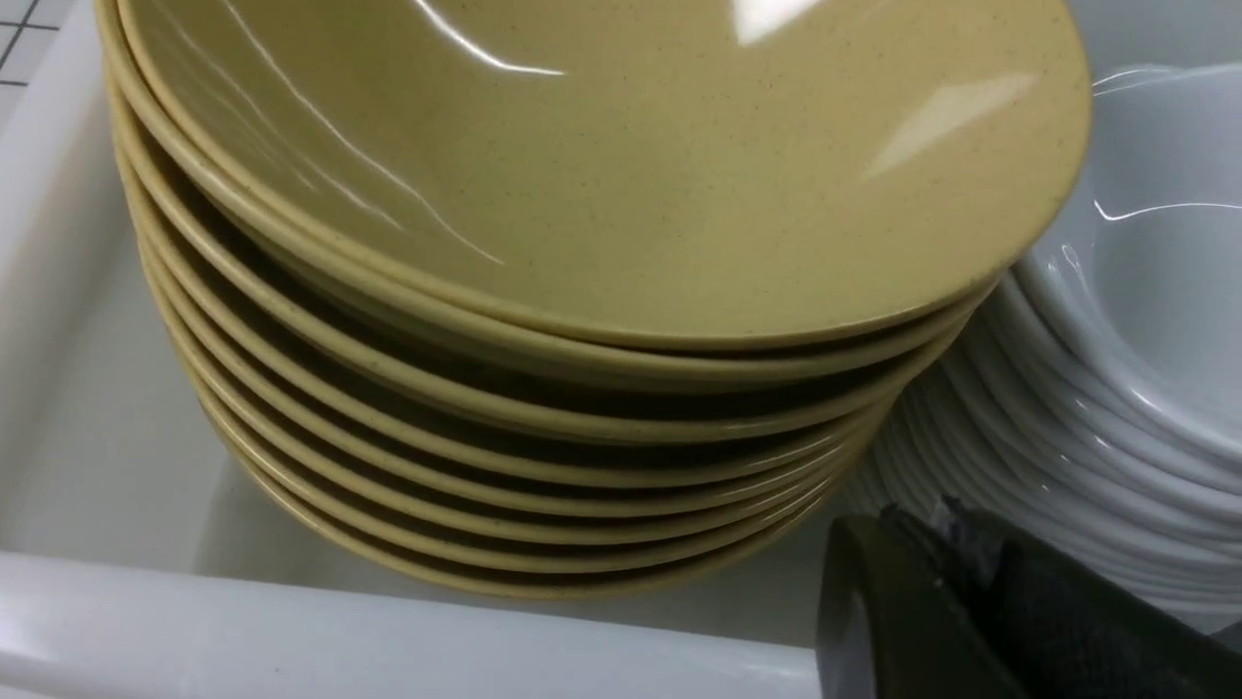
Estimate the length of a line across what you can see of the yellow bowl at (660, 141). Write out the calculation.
True span ≈ 18.4 cm
Edges: (187, 136), (1086, 136)
Span in pixels = 1086 − 187 = 899 px
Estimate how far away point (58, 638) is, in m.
0.19
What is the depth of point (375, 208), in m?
0.26
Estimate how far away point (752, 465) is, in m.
0.21
